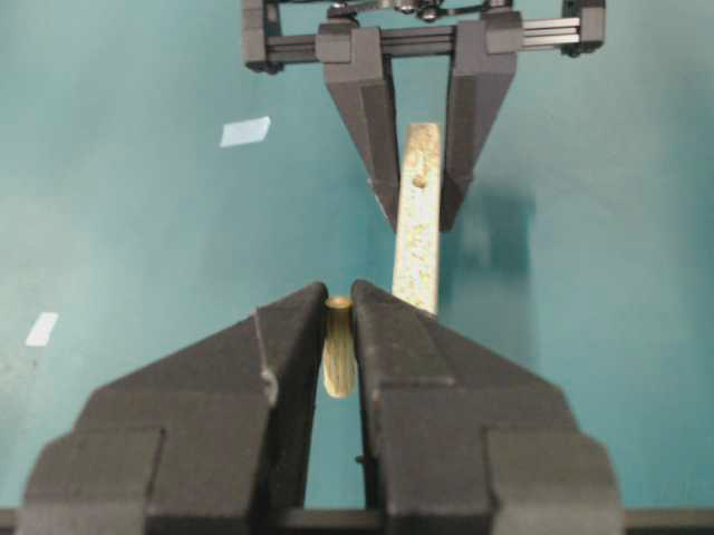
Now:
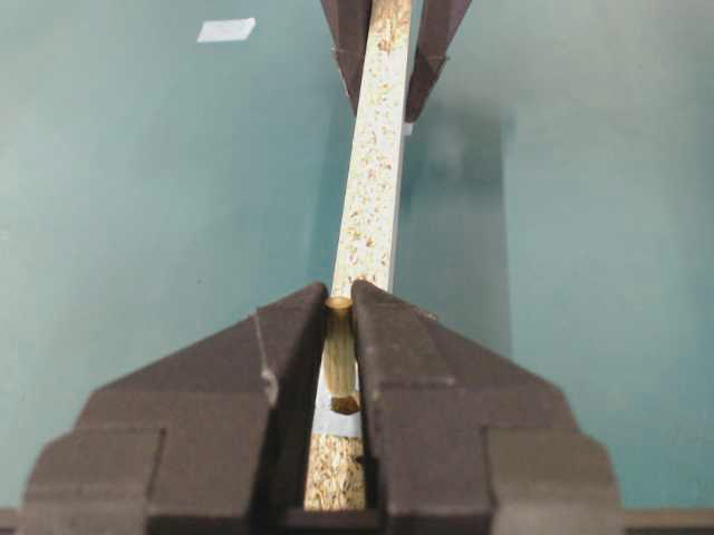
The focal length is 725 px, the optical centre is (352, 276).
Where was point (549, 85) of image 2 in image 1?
[564, 161]
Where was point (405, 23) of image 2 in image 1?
[436, 156]
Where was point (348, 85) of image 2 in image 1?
[386, 210]
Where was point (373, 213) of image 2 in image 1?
hidden
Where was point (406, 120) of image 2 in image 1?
[440, 230]
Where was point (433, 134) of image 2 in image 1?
[463, 222]
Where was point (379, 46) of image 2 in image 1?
[414, 182]
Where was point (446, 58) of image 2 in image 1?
[473, 177]
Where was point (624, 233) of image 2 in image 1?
[643, 315]
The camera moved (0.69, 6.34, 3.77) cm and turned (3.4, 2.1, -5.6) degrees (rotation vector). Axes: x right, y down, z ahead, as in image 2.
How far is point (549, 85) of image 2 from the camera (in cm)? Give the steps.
In image 1: (564, 161)
Lens distortion: small
Corrected for the turn = (564, 161) rotated by (-3.4, -2.1, 5.6) degrees = (542, 225)
Parallax in y = 225 - 85 = 140 px
Pixels from centre = 225 - 276 = -51 px
Depth = (focal length * move down - pixels from centre * move ahead) / parallax = (725 * 6.34 - (-51) * 3.77) / 140 = (4596.5 - (-192.27)) / 140 = 4788.77 / 140 = 34.2 cm
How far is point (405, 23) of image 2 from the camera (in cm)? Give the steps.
In image 1: (436, 156)
Lens distortion: small
Corrected for the turn = (436, 156) rotated by (-3.4, -2.1, 5.6) degrees = (418, 207)
Parallax in y = 207 - 23 = 184 px
Pixels from centre = 207 - 276 = -69 px
Depth = (focal length * move down - pixels from centre * move ahead) / parallax = (725 * 6.34 - (-69) * 3.77) / 184 = (4596.5 - (-260.13)) / 184 = 4856.63 / 184 = 26.4 cm
